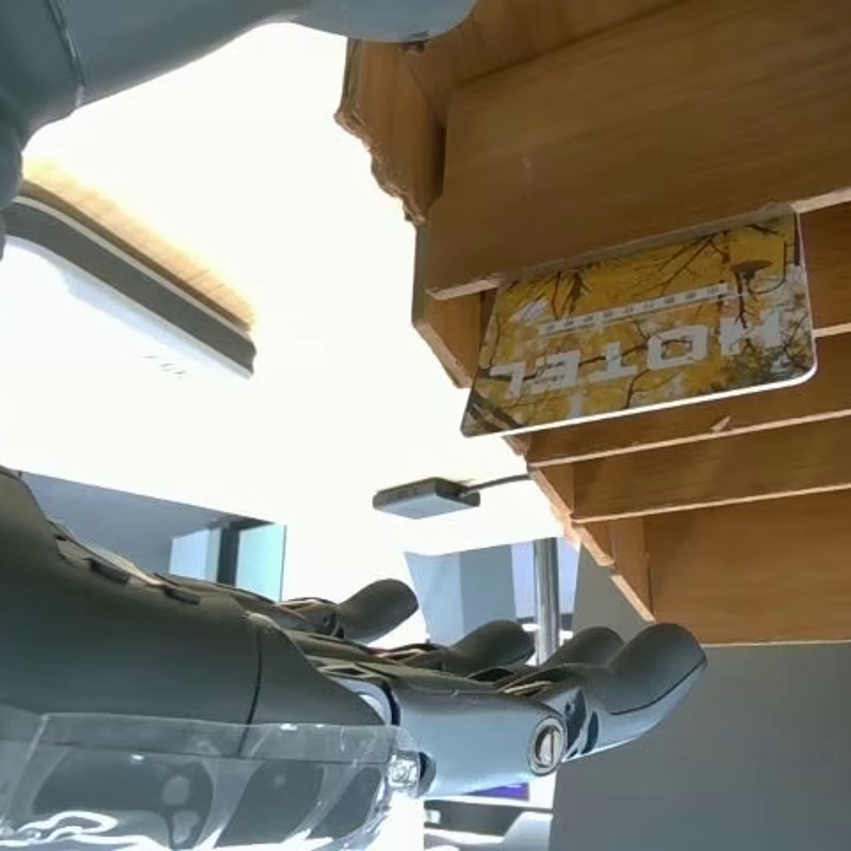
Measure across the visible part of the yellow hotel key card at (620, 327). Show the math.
True span ≈ 5.6 cm
Endpoints: (480, 352), (807, 295)
Span in pixels = sqrt((807 - 480)^2 + (352 - 295)^2) = 332 px
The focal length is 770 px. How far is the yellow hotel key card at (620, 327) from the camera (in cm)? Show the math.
Depth = focal length * true span / span in pixels = 770 * 5.6 / 332 = 13.0 cm
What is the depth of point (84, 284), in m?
0.267
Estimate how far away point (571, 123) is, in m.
0.154
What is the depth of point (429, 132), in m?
0.173
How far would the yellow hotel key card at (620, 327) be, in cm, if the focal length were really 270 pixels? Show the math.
Depth = focal length * true span / span in pixels = 270 * 5.6 / 332 = 4.6 cm
